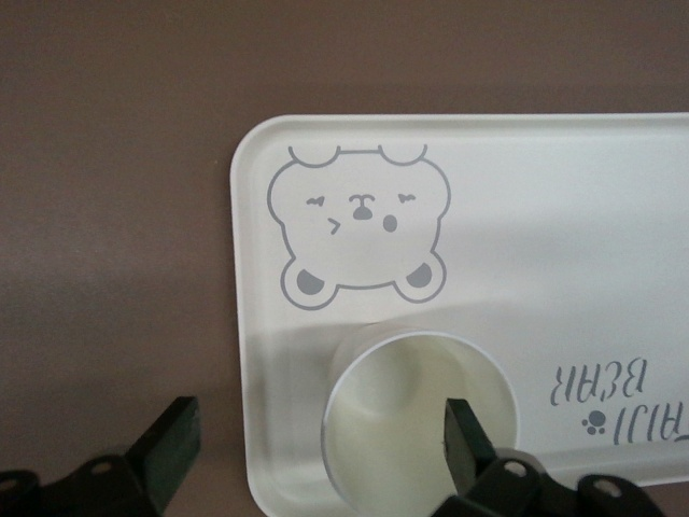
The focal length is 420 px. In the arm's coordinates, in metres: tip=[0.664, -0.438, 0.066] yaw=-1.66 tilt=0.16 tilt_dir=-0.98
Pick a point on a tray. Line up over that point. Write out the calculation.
Tray: at (604, 247)
Where the gripper would land: (314, 376)
Offset right in the image ≈ 0.178 m
Offset up in the image ≈ 0.070 m
Image right, in the arm's axes = (cos(yaw), sin(yaw)) = (cos(-1.66), sin(-1.66)) = (-0.089, -0.996)
Image up, in the arm's axes = (-sin(yaw), cos(yaw)) = (0.996, -0.089)
Move = offset right × image right + offset up × image up = 0.178 × (-0.089, -0.996) + 0.070 × (0.996, -0.089) = (0.054, -0.184) m
Target = tip + move = (0.664, -0.438) + (0.054, -0.184) = (0.718, -0.622) m
Distance to move = √(0.054² + (-0.184)²) = 0.192 m
Already lined up (within 0.02 m)? 0.192 ≥ 0.02, so no
